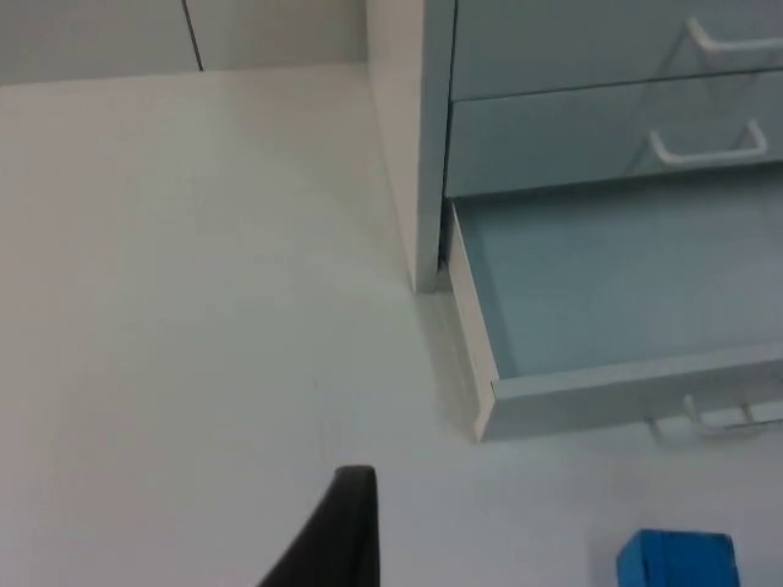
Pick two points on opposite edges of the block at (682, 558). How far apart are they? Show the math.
True size ≈ 6.2 cm
Edge pixels: (617, 558), (735, 558)
Size in the image = 735 - 617 = 118 px
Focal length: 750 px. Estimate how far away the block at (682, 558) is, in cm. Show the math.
Depth = focal length · true size / size in the image = 750 · 6.2 / 118 = 39.4 cm
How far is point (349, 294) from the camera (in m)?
0.547
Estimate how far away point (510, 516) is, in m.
0.450
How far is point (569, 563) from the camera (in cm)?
43.4
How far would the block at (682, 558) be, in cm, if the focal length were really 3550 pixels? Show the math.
Depth = focal length · true size / size in the image = 3550 · 6.2 / 118 = 186.5 cm
